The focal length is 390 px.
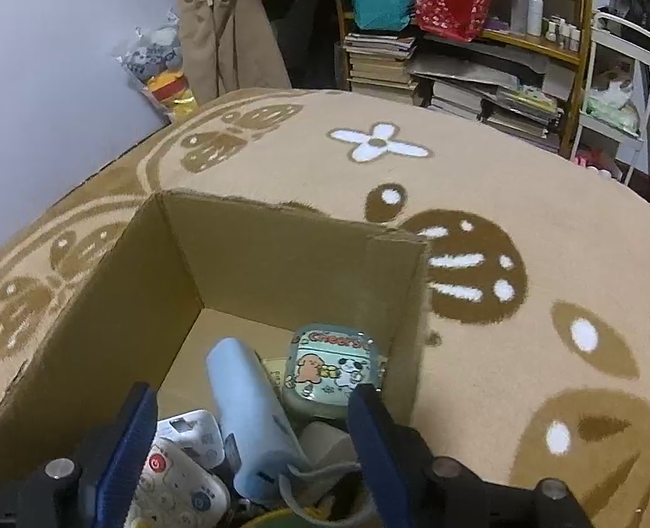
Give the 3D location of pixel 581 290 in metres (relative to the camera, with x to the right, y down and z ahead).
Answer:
(0.213, 0.017, 0.272)

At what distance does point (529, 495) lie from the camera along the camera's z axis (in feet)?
0.230

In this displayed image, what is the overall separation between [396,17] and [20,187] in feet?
3.792

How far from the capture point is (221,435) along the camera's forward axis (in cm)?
15.6

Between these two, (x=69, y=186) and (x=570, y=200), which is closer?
(x=570, y=200)

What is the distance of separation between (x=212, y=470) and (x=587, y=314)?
283 mm

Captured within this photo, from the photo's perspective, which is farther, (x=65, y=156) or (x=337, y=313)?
(x=65, y=156)

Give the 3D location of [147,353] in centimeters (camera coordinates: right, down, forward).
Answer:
(-10.2, 5.2, 20.7)

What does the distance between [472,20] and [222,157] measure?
748mm

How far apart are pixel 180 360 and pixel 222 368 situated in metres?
0.060

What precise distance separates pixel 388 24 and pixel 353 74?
0.674ft

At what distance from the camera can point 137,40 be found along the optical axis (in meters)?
0.982

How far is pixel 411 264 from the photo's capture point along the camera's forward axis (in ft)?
0.586

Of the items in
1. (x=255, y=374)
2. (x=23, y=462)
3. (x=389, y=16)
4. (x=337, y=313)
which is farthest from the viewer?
(x=389, y=16)

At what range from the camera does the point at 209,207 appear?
19.0cm

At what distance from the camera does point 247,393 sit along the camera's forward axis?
0.169 m

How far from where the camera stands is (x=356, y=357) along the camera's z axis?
216 mm

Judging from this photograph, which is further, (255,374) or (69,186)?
(69,186)

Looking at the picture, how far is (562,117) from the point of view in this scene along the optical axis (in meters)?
0.899

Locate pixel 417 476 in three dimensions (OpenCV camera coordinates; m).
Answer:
(0.021, 0.044, 0.073)

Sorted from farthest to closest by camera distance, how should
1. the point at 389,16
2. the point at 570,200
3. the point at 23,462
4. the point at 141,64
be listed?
the point at 141,64, the point at 389,16, the point at 570,200, the point at 23,462

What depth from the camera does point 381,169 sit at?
0.373m

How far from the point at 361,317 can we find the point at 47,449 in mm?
178
